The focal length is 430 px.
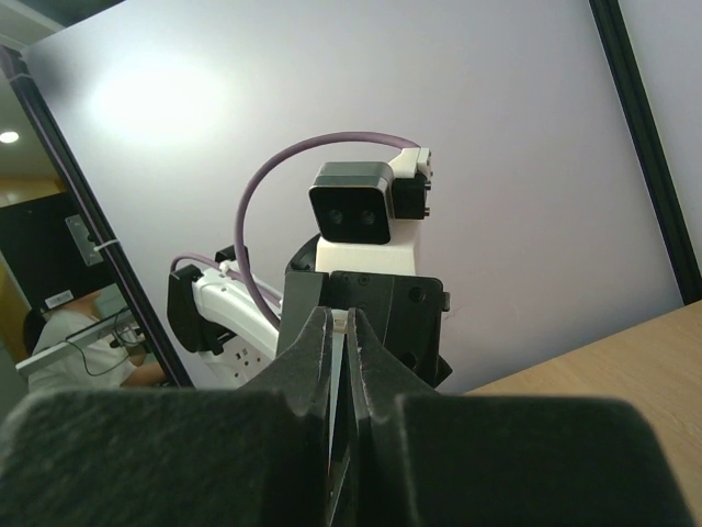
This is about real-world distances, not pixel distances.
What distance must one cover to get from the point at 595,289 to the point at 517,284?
0.531 ft

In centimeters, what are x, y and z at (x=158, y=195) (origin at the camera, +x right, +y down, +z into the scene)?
(-37.9, -13.6, 83.2)

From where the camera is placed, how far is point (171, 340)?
0.880 m

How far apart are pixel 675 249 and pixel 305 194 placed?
0.738 metres

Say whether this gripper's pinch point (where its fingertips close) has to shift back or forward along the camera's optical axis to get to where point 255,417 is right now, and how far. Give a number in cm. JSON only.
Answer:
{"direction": "back", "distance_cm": 10.9}

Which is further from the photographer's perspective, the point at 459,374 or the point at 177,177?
the point at 459,374

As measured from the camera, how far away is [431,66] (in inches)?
30.90

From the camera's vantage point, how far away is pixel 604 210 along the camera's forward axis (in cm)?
84.4

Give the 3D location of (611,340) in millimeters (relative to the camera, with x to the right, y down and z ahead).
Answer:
(493, 143, 815)

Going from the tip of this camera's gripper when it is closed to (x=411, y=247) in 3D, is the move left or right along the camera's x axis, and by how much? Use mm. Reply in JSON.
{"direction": "right", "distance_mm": 38}

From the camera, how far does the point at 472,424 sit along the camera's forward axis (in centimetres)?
3.2

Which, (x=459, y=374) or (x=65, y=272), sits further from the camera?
(x=459, y=374)

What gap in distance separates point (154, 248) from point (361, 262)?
28.63 inches

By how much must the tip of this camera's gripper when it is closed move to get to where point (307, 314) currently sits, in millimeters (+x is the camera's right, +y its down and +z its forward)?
(-18, 7, 72)

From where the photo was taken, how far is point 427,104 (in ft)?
2.625

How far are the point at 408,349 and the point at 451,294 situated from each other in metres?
0.703

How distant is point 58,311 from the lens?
82.8 centimetres

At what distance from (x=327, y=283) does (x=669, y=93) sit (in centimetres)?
80.2

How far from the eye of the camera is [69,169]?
2.649ft

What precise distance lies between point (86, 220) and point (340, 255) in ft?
2.496

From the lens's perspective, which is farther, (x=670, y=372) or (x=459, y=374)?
(x=459, y=374)

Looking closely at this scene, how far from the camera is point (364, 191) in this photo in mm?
222

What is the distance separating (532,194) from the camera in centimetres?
83.8

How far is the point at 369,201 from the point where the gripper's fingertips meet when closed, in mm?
95

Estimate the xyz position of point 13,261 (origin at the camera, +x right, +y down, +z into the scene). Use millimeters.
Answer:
(-580, -7, 727)
